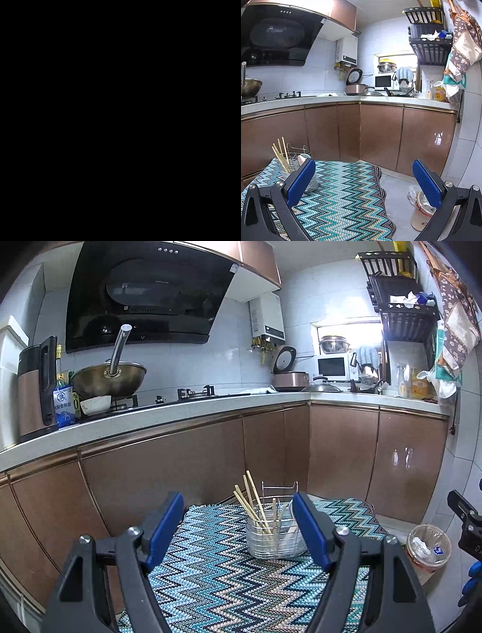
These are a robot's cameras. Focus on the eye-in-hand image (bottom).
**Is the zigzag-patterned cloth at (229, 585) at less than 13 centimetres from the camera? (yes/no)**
no

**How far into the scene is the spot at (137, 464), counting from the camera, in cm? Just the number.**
44.1

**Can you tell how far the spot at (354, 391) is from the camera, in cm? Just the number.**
87.9

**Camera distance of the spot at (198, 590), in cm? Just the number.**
28.1

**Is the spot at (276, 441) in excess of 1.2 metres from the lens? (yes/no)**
no

